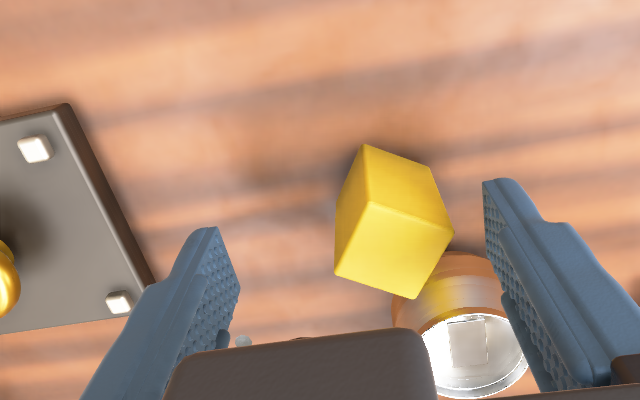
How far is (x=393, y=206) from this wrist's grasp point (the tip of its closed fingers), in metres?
0.023

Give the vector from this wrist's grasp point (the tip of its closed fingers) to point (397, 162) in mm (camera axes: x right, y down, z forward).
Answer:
(19, -28, 18)

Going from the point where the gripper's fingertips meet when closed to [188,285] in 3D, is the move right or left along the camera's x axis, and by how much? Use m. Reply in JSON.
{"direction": "left", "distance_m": 0.048}

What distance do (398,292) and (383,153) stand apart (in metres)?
0.055

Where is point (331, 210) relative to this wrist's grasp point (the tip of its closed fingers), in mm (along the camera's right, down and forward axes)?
(-6, -9, 40)

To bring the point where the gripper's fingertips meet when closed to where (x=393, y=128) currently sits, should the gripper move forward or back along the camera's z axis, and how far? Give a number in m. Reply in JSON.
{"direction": "forward", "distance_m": 0.021}

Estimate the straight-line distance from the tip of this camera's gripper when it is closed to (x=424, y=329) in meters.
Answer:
0.049

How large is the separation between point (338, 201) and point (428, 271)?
53mm

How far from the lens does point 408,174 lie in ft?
0.555

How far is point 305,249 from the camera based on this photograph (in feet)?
0.681

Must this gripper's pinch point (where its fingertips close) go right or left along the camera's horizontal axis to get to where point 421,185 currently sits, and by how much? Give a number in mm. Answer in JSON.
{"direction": "right", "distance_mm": 26}

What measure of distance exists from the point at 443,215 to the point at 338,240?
0.037m

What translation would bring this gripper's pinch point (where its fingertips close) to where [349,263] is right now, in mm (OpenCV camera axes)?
(-1, 7, -8)

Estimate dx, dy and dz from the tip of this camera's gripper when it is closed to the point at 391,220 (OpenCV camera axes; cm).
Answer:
(1.1, -0.7, -1.7)

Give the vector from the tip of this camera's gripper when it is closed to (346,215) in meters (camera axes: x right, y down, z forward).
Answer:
(-0.002, -0.008, 0.005)

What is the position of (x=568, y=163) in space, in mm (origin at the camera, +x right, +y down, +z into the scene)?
(99, -15, 182)

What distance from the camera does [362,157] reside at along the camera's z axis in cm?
17.0

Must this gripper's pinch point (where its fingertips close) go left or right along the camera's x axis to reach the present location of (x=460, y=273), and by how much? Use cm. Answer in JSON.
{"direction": "right", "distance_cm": 4.4}

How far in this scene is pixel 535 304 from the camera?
98 millimetres

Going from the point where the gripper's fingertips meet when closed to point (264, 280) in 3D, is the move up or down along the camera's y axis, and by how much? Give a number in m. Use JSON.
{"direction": "down", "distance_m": 0.025}
